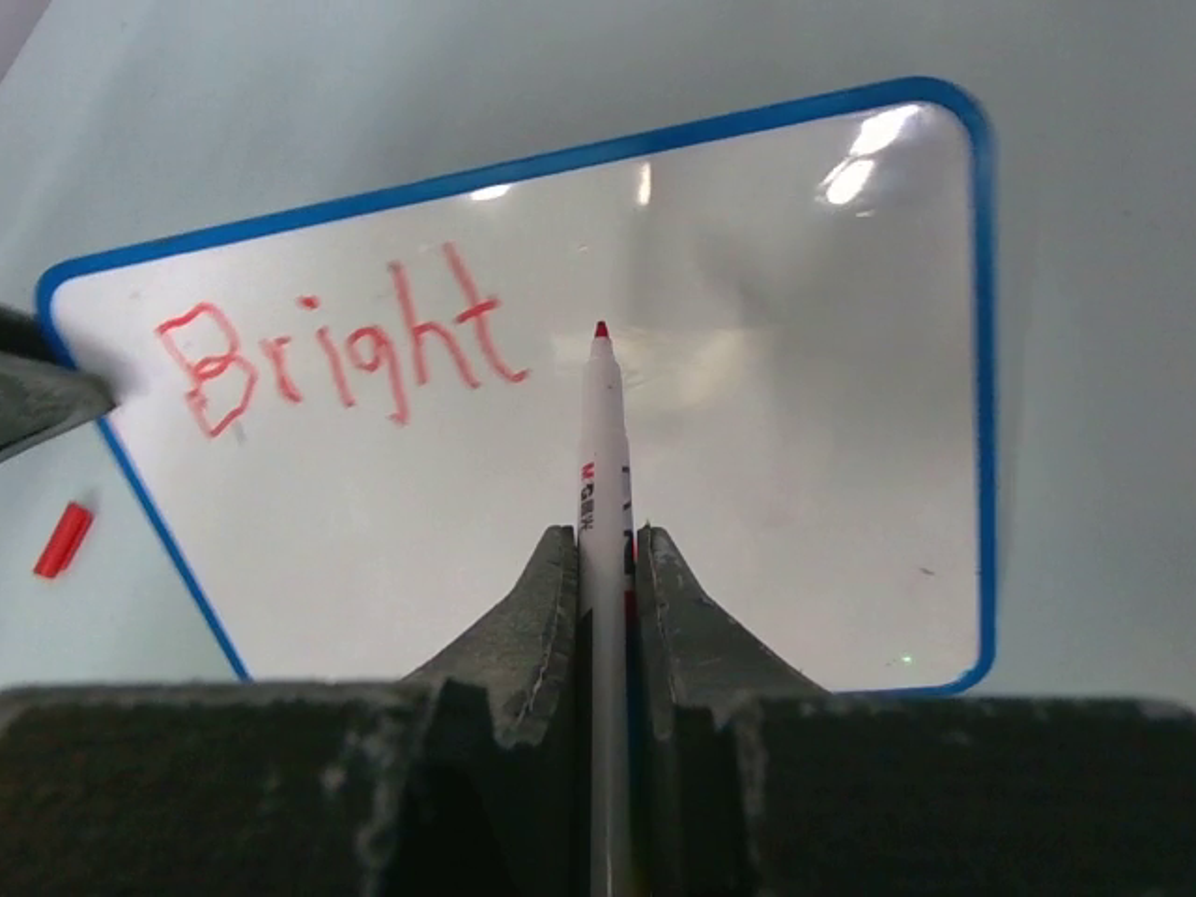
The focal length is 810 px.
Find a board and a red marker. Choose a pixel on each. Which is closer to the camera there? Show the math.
Board: pixel (337, 344), depth: about 24.8 cm
Red marker: pixel (71, 527), depth: about 43.1 cm
Comparison: 24.8 < 43.1
Closer: board
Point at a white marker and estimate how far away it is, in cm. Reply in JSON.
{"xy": [606, 533], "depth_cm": 12.9}
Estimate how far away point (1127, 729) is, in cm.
3.4
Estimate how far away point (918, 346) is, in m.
0.222
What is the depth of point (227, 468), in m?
0.278
